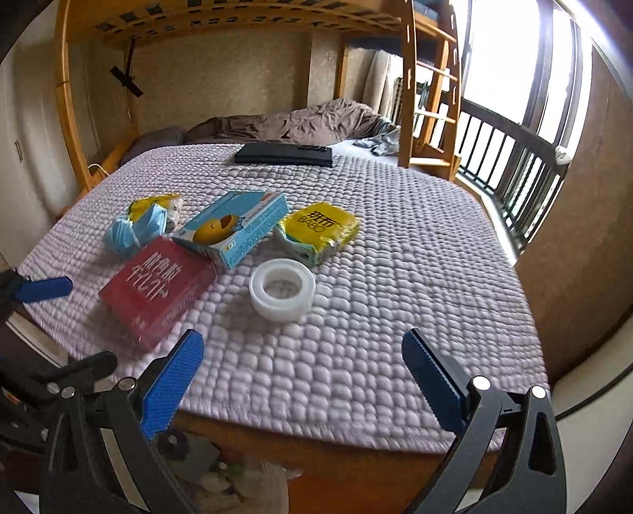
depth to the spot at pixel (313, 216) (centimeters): 24
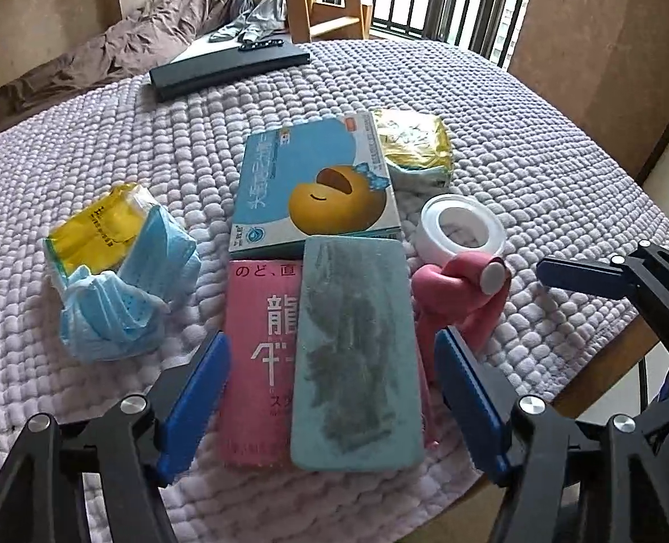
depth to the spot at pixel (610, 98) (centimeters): 69
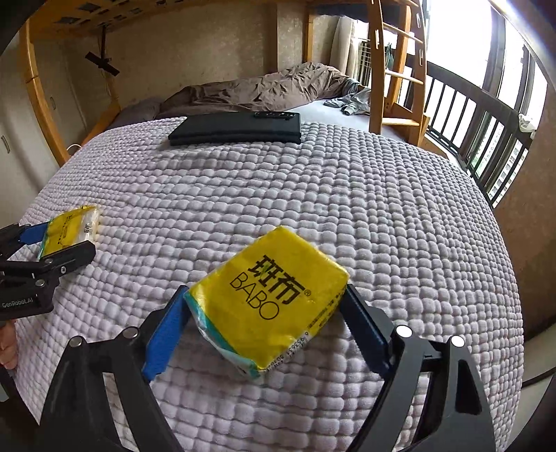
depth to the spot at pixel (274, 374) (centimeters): 9
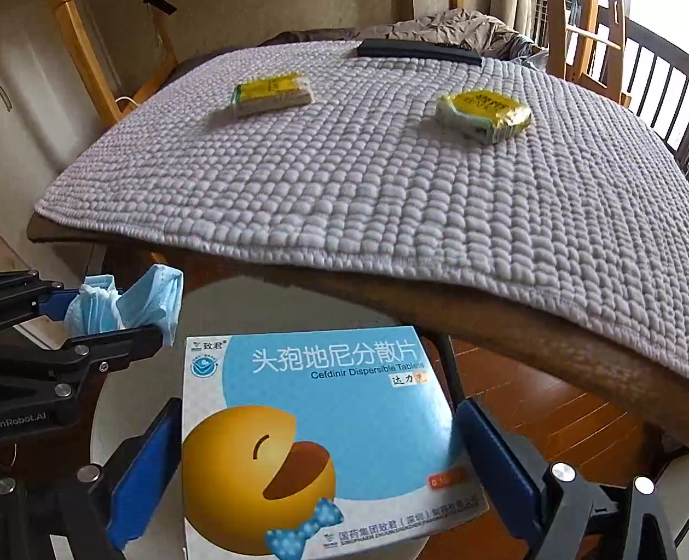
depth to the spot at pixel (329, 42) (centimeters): 43
